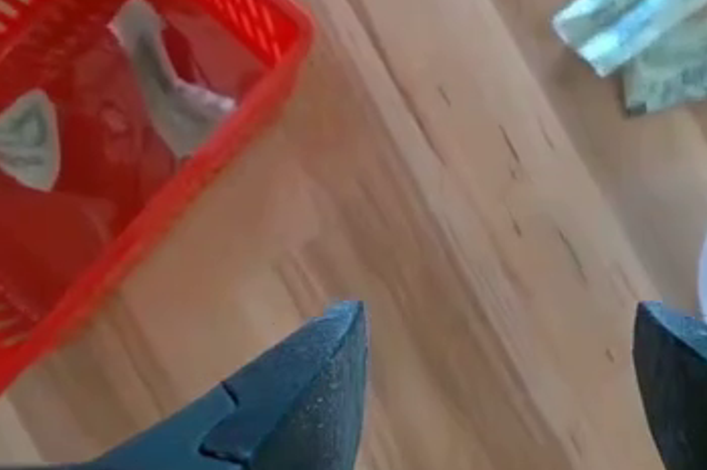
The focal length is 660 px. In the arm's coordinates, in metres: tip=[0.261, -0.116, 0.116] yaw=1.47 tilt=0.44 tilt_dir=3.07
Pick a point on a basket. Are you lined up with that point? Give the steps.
Basket: pixel (13, 111)
Going straight down, the gripper lands at: (483, 292)
Gap right in the picture ≈ -0.160 m
Gap up in the picture ≈ 0.060 m
Picture right, in the arm's axes = (cos(yaw), sin(yaw)) = (cos(1.47), sin(1.47)) = (0.101, 0.995)
Picture up, in the arm's axes = (-sin(yaw), cos(yaw)) = (-0.995, 0.101)
Move = gap right * picture right + gap up * picture up = -0.160 * (0.101, 0.995) + 0.060 * (-0.995, 0.101) = (-0.076, -0.153) m
Target = tip + move = (0.261, -0.116) + (-0.076, -0.153) = (0.185, -0.269) m
Distance to move = sqrt((-0.076)^2 + (-0.153)^2) = 0.171 m
Lined up (within 0.02 m)? 0.171 >= 0.02, so no
